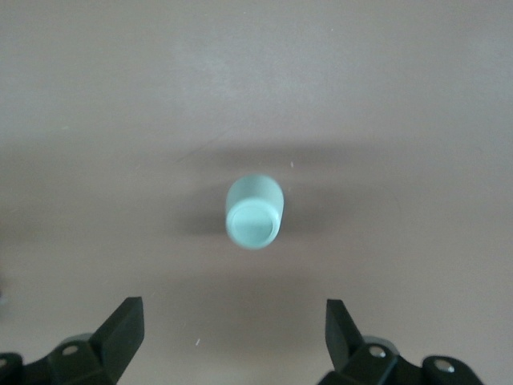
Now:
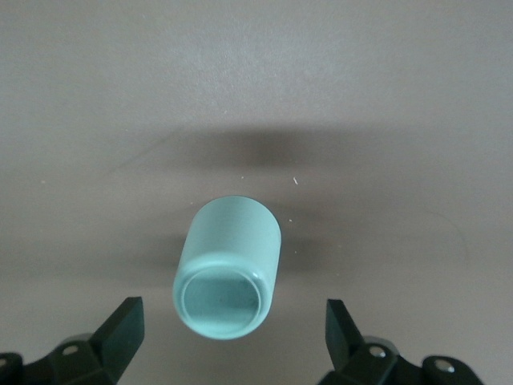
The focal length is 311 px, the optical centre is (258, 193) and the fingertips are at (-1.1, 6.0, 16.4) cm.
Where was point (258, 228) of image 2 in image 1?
[272, 191]
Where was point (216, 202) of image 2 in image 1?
[243, 177]
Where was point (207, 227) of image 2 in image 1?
[240, 189]
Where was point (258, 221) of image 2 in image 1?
[272, 187]
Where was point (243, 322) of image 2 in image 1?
[263, 235]
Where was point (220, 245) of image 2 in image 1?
[249, 194]
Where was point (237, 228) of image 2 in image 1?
[259, 189]
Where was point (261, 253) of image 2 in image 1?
[274, 202]
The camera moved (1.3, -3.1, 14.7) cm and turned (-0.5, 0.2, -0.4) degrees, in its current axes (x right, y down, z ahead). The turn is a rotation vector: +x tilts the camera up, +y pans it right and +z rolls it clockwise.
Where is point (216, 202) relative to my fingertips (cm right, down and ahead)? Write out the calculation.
In image 1: (243, 177)
Lens distortion: small
Corrected for the turn = (243, 177) rotated by (0.5, -0.2, 0.4) degrees = (242, 174)
Parallax in y = 174 - 202 = -28 px
Pixels from centre = 174 - 193 = -19 px
Depth = (focal length * move down - pixels from centre * move ahead) / parallax = (311 * (-3.1) - (-19) * 14.7) / (-28) = (-964.1 - (-279.3)) / (-28) = -684.8 / (-28) = 24.5 cm
Right of the camera = (x - centre x) * depth / focal length = (216 - 258) * 24.5 / 311 = -3.3 cm
Down from the camera = (y - centre y) * depth / focal length = (202 - 193) * 24.5 / 311 = 0.7 cm
From the fingertips = (right, down, depth) - fingertips = (-3.3, 0.7, 24.5) - (-1.1, 6.0, 16.4) = (-2.2, -5.3, 8.1) cm
Is that point where the fingertips would close? no
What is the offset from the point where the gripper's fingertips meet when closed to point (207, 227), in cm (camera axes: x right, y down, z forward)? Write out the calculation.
In image 1: (240, 189)
Lens distortion: small
Corrected for the turn = (240, 189) rotated by (0.5, -0.2, 0.4) degrees = (239, 186)
Parallax in y = 186 - 227 = -41 px
Pixels from centre = 186 - 193 = -7 px
Depth = (focal length * move down - pixels from centre * move ahead) / parallax = (311 * (-3.1) - (-7) * 14.7) / (-41) = (-964.1 - (-102.9)) / (-41) = -861.2 / (-41) = 21.0 cm
Right of the camera = (x - centre x) * depth / focal length = (207 - 258) * 21.0 / 311 = -3.4 cm
Down from the camera = (y - centre y) * depth / focal length = (227 - 193) * 21.0 / 311 = 2.3 cm
From the fingertips = (right, down, depth) - fingertips = (-3.4, 2.3, 21.0) - (-1.1, 6.0, 16.4) = (-2.3, -3.7, 4.6) cm
Is that point where the fingertips would close? no
